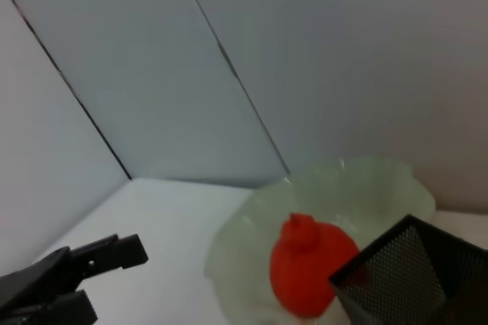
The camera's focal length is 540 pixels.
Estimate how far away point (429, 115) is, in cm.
47.3
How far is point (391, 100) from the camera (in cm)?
49.3
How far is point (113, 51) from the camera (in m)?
0.776
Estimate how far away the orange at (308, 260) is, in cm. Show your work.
Physical span: about 8.2 cm
Edge pixels: (284, 306), (328, 223)
Span in the image = sqrt((328 - 284)^2 + (306 - 223)^2) = 94 px
Depth = focal length * physical span / span in the image = 540 * 8.2 / 94 = 47.1 cm
